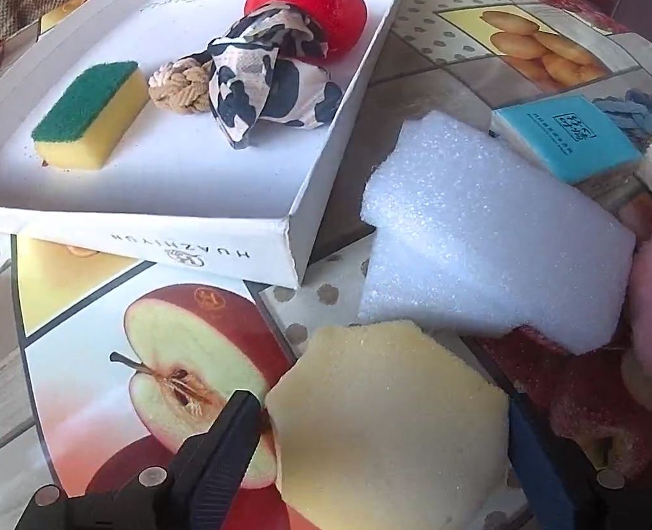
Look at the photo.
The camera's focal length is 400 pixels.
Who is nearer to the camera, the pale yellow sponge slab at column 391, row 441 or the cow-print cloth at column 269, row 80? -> The pale yellow sponge slab.
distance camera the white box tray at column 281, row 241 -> Roughly 10.5 cm.
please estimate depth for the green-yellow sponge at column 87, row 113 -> Roughly 15.4 cm.
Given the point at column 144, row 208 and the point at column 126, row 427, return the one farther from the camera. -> The point at column 144, row 208.
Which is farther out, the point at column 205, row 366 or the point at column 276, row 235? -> The point at column 205, row 366.
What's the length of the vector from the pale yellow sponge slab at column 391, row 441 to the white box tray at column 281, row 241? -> Roughly 5.8 cm.
